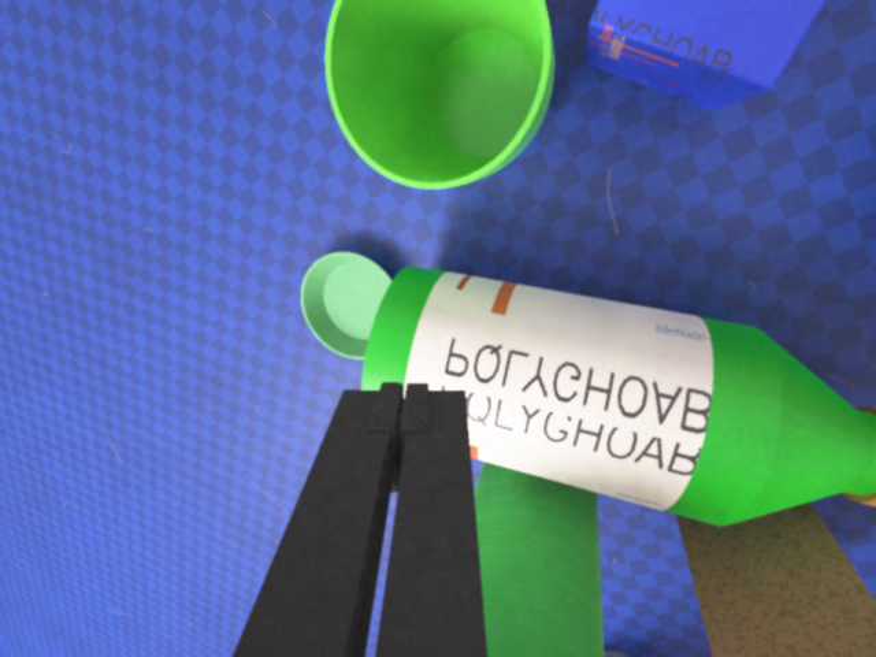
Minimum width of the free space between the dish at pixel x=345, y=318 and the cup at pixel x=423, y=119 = 0.050 meters
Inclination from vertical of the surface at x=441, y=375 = 72 degrees
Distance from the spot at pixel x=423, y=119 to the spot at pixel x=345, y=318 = 0.097 meters
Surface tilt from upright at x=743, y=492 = 86 degrees
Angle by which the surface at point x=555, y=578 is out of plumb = 0 degrees
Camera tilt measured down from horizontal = 63 degrees
